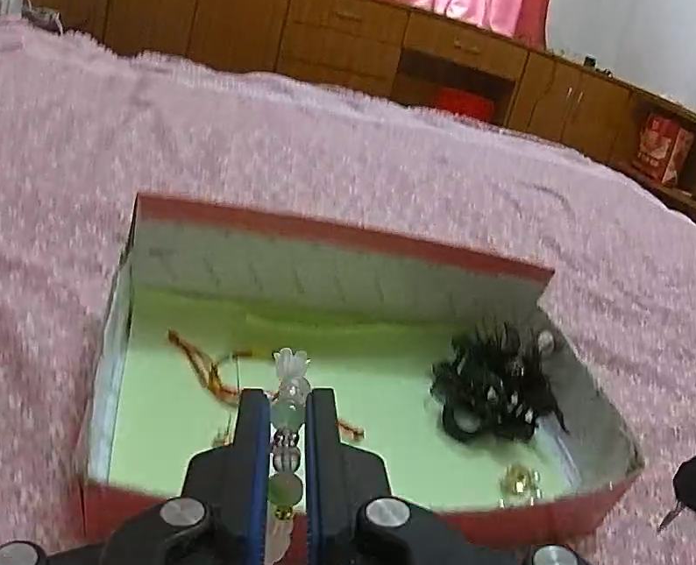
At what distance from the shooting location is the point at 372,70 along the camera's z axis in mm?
2183

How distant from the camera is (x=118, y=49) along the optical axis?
6.317ft

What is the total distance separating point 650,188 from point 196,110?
1.977m

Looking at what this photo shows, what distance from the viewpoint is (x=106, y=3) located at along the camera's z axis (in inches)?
71.97

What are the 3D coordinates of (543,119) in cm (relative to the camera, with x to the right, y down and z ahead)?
(92.9, -75.3, 233.7)

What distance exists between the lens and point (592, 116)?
2221 mm

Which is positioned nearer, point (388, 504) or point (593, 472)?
point (388, 504)

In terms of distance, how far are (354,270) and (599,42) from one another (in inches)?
116.93

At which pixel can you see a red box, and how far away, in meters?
[537, 518], 0.222 meters

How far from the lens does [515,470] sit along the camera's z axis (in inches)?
11.23

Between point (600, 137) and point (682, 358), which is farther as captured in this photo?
point (600, 137)

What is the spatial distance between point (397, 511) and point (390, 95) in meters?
2.339

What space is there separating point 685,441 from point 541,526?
0.198 metres

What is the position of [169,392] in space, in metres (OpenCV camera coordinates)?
(-0.093, 0.059, 0.270)

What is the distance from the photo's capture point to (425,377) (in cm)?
34.1

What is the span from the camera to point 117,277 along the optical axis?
0.258 metres

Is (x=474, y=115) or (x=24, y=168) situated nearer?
(x=24, y=168)

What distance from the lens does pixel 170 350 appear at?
0.297 m
